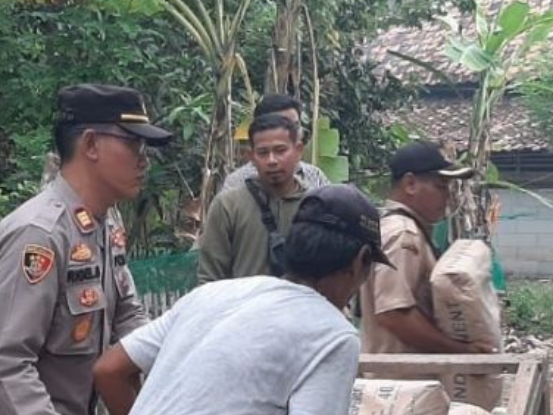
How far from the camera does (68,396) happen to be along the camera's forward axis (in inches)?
126

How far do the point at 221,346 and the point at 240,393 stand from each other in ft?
0.34

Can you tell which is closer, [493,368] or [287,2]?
[493,368]

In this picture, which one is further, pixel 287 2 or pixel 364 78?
pixel 364 78

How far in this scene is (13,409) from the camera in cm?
291

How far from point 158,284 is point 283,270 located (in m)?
4.65

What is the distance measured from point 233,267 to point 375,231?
7.35 ft

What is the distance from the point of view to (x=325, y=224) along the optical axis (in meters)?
2.47

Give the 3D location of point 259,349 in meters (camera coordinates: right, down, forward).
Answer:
(-0.03, 0.27, 2.35)

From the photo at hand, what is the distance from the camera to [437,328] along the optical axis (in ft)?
13.5

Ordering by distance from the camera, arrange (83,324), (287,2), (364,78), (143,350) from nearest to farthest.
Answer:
(143,350)
(83,324)
(287,2)
(364,78)

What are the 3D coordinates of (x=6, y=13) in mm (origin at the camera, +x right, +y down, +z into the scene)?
(-2076, -1479, 9585)

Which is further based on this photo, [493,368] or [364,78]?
[364,78]

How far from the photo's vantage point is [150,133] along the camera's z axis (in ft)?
10.6

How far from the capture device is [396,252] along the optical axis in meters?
4.14

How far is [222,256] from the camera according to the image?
4706 millimetres

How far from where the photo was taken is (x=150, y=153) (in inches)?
393

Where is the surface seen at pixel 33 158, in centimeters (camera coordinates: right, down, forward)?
(-174, -35, 883)

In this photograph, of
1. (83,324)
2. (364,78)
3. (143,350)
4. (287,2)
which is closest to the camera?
(143,350)

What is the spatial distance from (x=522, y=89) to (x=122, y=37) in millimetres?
7671

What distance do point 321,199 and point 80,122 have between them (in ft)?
2.96

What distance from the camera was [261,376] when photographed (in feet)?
7.68

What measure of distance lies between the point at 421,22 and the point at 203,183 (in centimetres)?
560
